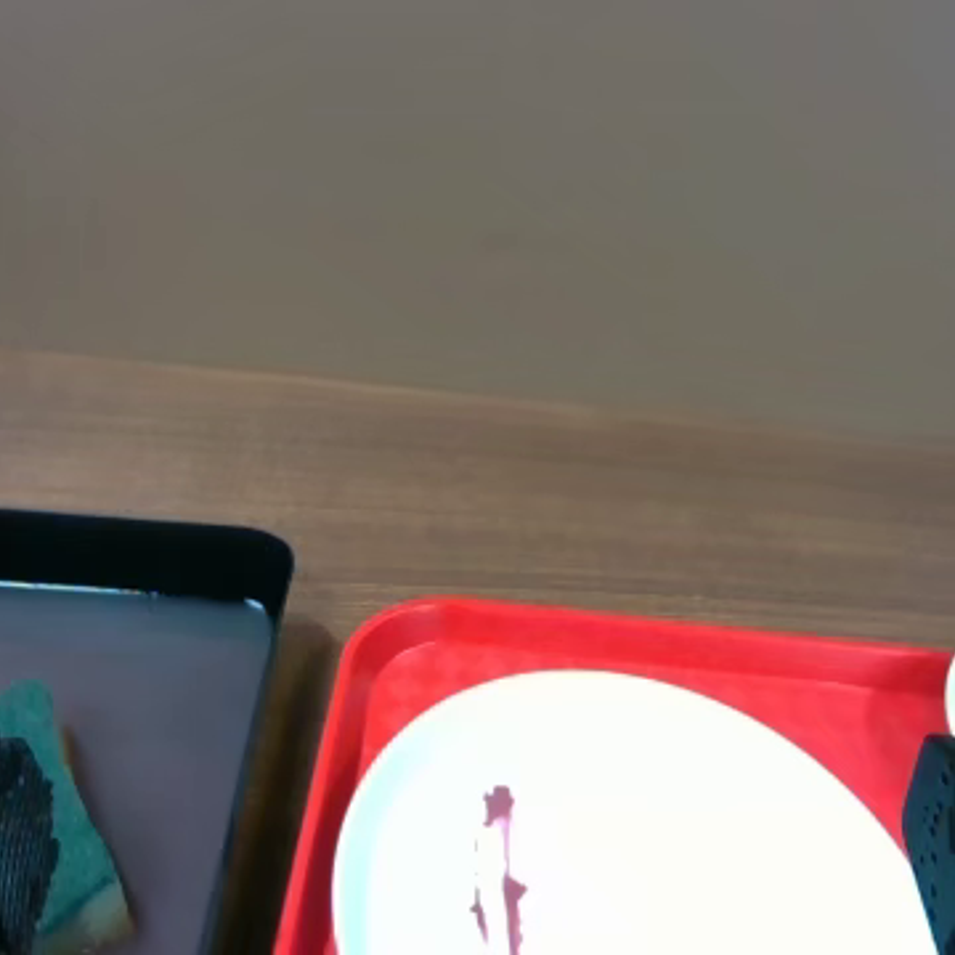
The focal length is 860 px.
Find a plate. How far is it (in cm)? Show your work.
Pixel: (592, 818)
Opposite edges: (348, 813), (868, 813)
Apparent size = 868 - 348 = 520 px
Real size ~ 17.7 cm
Depth = focal length * real size / apparent size = 860 * 17.7 / 520 = 29.3 cm
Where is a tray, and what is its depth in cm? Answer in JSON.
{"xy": [844, 693], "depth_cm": 38.0}
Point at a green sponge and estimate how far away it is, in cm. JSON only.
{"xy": [86, 871], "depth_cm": 23.7}
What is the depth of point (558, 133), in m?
0.541
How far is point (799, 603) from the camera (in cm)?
44.1
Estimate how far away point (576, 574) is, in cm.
44.1
